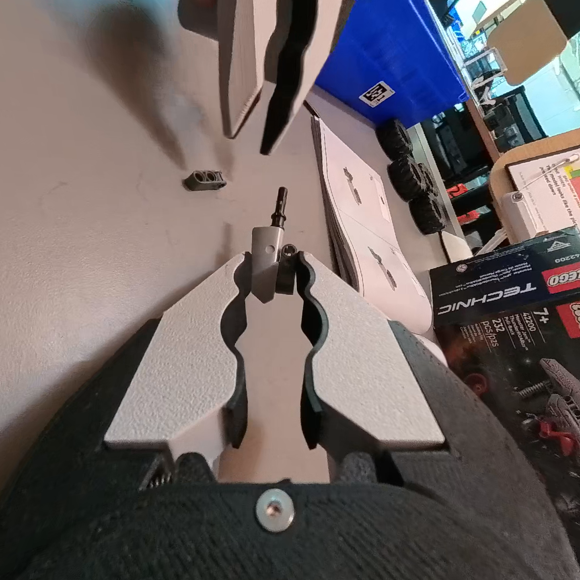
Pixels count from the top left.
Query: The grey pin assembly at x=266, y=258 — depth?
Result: I'd say 148 mm.
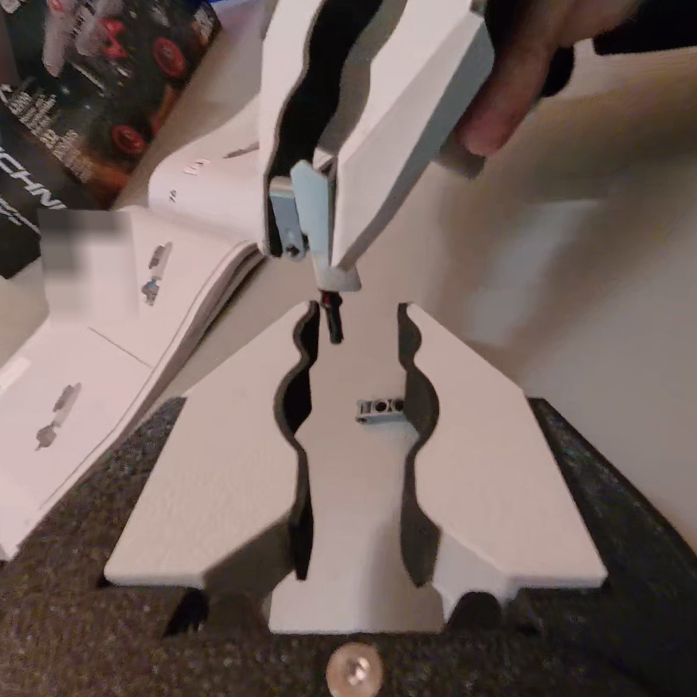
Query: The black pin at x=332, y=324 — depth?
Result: I'd say 153 mm.
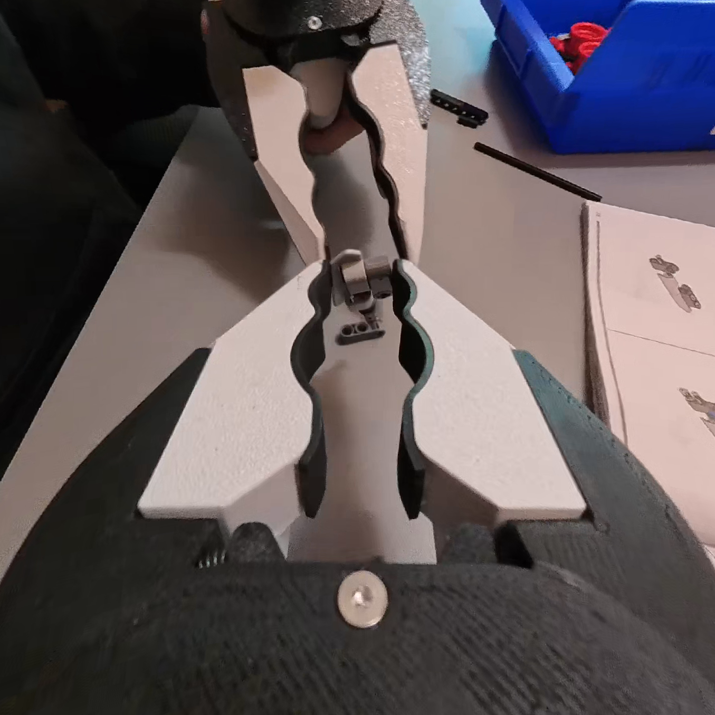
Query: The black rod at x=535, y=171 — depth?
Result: I'd say 281 mm.
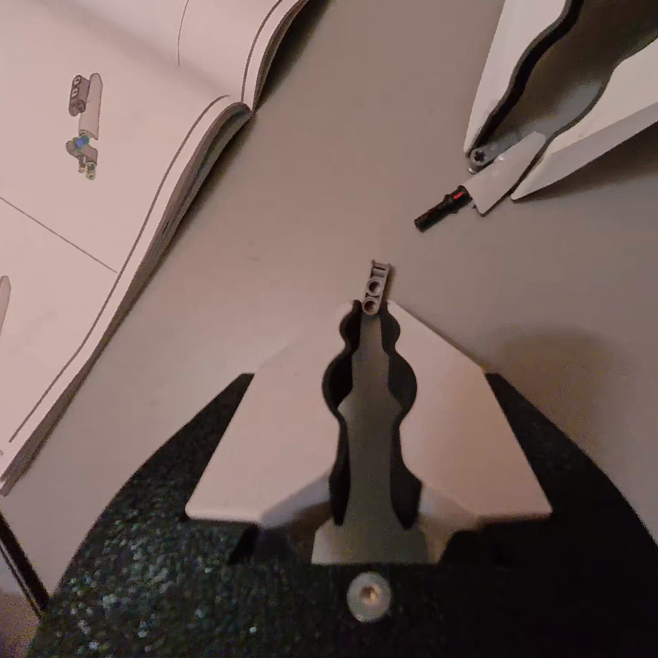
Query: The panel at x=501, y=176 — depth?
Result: I'd say 144 mm.
